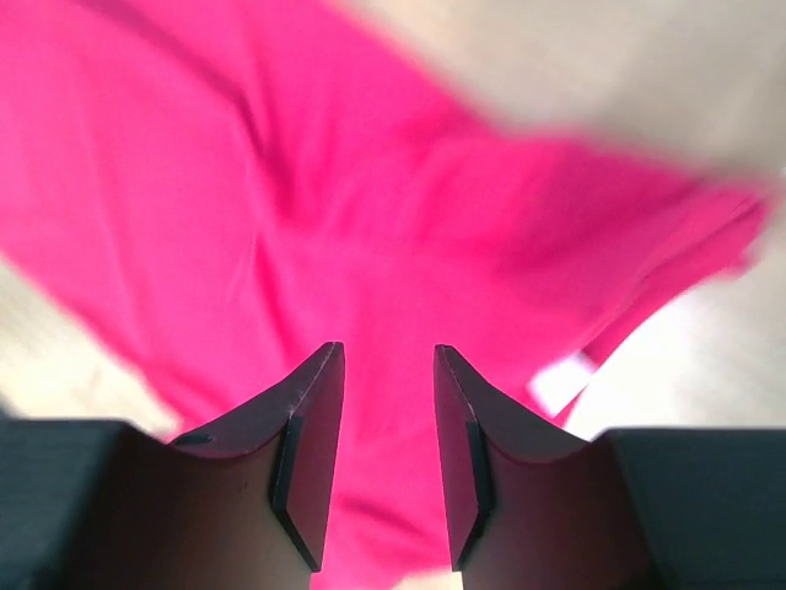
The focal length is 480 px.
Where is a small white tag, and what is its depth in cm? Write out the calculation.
Position in the image: (563, 380)
Edge pixels: (539, 402), (585, 356)
Size in pixels = sqrt((585 - 539)^2 + (402 - 356)^2) = 65 px
Actual size: about 3.3 cm
Depth = focal length * actual size / size in pixels = 480 * 3.3 / 65 = 24.4 cm
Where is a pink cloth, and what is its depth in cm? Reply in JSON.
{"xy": [241, 187], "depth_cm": 30.1}
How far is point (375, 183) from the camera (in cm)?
26.1
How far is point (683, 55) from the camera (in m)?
0.201
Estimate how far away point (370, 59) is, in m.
0.250
